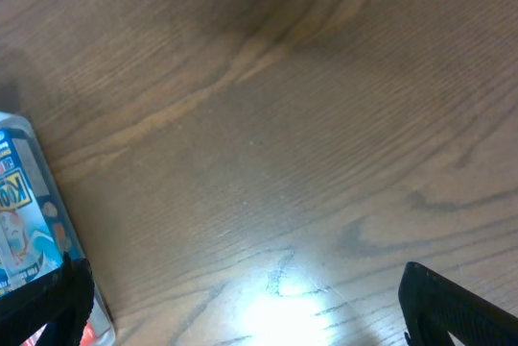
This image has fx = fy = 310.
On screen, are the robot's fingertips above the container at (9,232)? No.
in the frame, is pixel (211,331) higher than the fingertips No.
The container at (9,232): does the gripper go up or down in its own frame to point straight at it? Down.
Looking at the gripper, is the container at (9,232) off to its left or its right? Left.
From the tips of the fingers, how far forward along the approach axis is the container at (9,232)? 208 mm.
